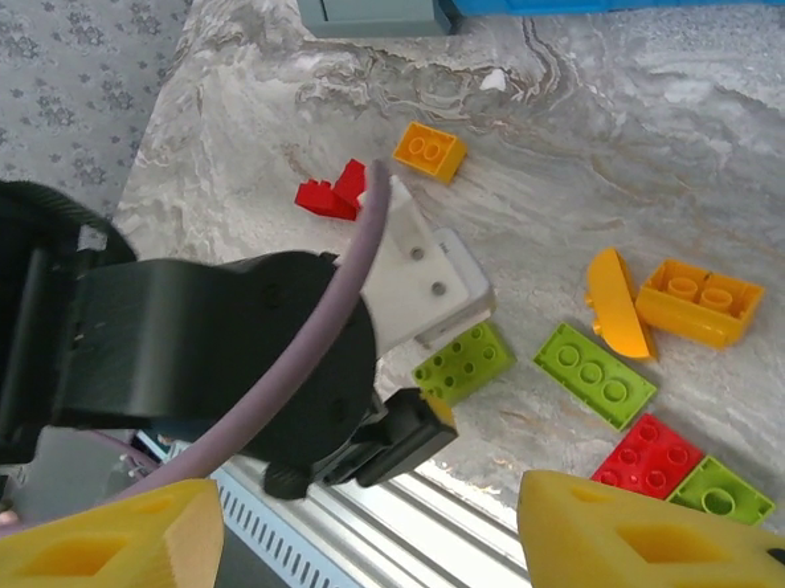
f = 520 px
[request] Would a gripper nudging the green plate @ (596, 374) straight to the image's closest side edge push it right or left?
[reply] Right.
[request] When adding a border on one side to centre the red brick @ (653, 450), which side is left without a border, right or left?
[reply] Left.
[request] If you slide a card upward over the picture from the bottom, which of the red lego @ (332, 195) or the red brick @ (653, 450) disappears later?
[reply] The red lego.
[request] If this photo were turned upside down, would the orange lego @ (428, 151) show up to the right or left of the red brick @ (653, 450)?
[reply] Right.
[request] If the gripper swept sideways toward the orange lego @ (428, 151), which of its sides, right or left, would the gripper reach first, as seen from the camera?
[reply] Left.
